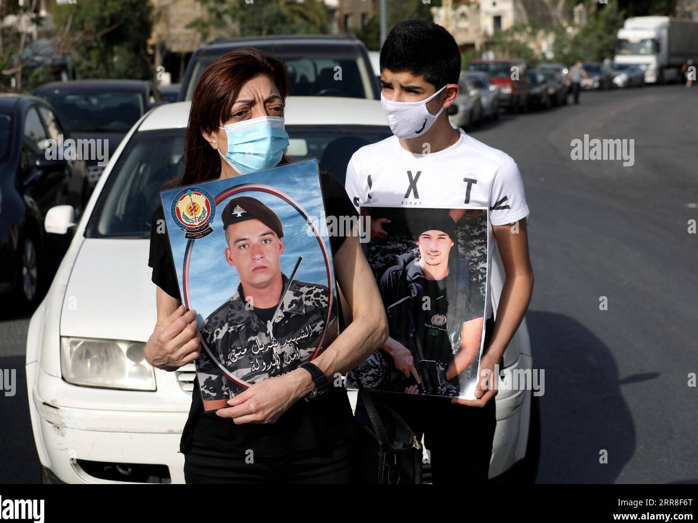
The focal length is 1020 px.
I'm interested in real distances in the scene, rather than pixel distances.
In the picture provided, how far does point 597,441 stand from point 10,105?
6.42 meters

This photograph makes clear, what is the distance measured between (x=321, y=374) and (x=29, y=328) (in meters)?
2.66

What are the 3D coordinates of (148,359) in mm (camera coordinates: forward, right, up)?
(2382, -466, -228)

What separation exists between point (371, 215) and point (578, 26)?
6914cm

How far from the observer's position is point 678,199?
1450 cm

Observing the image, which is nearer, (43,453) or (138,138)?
(43,453)

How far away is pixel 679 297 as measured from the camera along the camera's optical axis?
8.46 m

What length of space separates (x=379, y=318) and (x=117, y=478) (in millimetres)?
1994

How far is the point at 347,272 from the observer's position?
2407 mm

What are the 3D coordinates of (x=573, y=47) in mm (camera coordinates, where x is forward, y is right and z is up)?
(66747, 14595, 13944)

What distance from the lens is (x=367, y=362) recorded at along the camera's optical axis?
112 inches

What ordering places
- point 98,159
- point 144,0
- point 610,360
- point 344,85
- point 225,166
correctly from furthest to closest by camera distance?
point 144,0, point 98,159, point 344,85, point 610,360, point 225,166

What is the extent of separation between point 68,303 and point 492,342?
2050 millimetres

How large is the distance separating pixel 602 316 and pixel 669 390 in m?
1.85

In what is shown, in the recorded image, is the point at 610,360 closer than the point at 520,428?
No

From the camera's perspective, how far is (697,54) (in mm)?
65329

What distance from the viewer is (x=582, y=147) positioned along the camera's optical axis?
2441cm

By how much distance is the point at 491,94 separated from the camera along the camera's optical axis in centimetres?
3176

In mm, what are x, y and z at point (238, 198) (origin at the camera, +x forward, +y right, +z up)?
(2319, -251, 142)

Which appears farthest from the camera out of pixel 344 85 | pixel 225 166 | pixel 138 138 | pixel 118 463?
pixel 344 85

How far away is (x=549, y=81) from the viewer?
41.0 m

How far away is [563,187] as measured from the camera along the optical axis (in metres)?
16.4
